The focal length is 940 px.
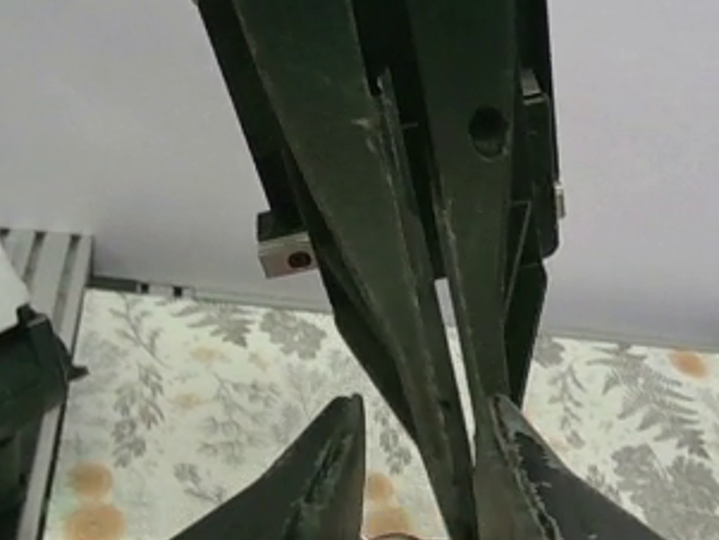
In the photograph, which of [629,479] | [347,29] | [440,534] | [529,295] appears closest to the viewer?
[347,29]

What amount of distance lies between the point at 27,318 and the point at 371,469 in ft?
0.94

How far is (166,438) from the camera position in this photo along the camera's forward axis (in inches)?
27.39

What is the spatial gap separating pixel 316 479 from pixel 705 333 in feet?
3.28

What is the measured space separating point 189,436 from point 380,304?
0.55 metres

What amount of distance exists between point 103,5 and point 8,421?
36.2 cm

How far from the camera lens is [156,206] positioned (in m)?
0.86

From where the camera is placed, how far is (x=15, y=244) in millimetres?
839

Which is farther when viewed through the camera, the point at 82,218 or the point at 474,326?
the point at 82,218

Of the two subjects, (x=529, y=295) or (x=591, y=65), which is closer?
(x=529, y=295)

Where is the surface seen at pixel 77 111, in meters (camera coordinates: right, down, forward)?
(-0.234, -0.132, 0.802)

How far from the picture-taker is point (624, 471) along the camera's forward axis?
2.532 feet

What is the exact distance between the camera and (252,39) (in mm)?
178

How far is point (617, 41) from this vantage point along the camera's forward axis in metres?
0.81

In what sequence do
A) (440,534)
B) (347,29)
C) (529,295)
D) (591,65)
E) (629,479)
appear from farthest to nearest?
(591,65) → (629,479) → (440,534) → (529,295) → (347,29)

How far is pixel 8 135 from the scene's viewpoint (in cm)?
81.0

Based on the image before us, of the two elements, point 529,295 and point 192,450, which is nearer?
point 529,295

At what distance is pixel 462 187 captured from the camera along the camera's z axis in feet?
0.60

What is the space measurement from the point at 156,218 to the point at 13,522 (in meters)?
0.34

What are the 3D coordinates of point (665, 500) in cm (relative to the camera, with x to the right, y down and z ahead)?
(25.4, 19.1, 75.4)

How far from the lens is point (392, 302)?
0.610 feet

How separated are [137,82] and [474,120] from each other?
25.73 inches

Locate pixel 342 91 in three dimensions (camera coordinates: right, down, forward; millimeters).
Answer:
(-3, -34, 182)
